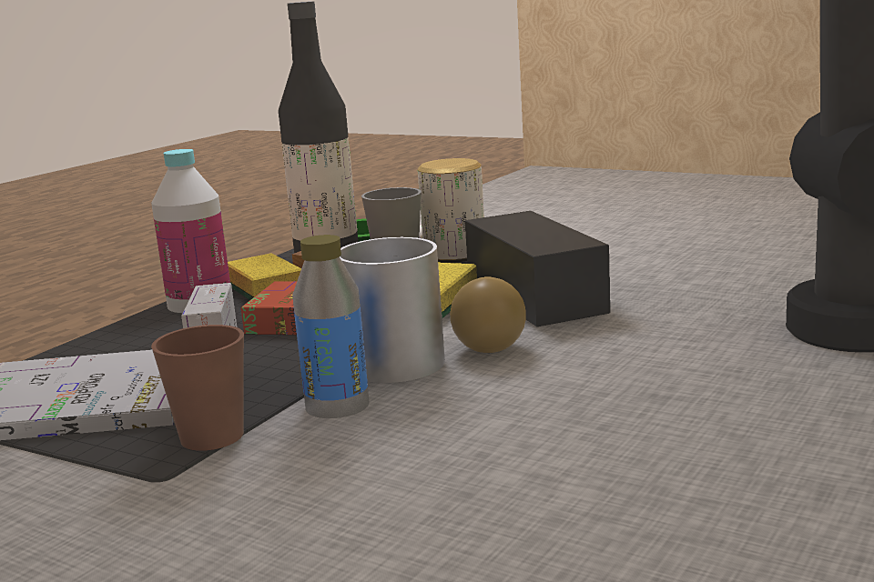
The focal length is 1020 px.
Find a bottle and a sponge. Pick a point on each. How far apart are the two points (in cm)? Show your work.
Bottle: pixel (188, 230), depth ≈ 104.2 cm
Sponge: pixel (260, 274), depth ≈ 108.9 cm
Gap in the image plane ≈ 7.9 cm
Depth gap = 108.9 - 104.2 = 4.7 cm
Total distance = sqrt(gap in the image plane^2 + depth gap^2) = sqrt(7.9^2 + 4.7^2) = 9.2 cm
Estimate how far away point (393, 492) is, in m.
0.670
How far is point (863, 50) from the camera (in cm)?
79.2
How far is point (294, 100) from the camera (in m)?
1.124
